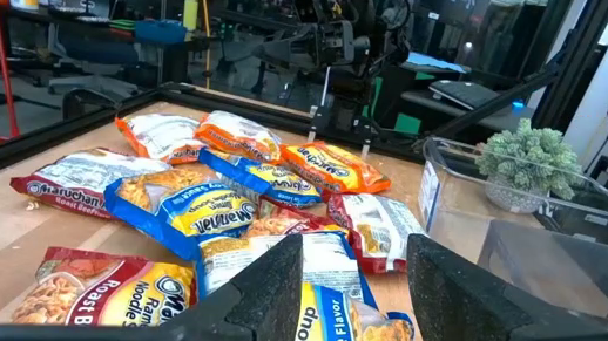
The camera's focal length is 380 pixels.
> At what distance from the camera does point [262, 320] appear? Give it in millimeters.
61
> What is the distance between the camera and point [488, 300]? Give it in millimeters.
65
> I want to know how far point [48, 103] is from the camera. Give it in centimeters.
267.6
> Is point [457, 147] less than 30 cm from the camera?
No.
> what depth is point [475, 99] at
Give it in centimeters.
104.1
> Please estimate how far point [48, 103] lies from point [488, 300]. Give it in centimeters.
320.1
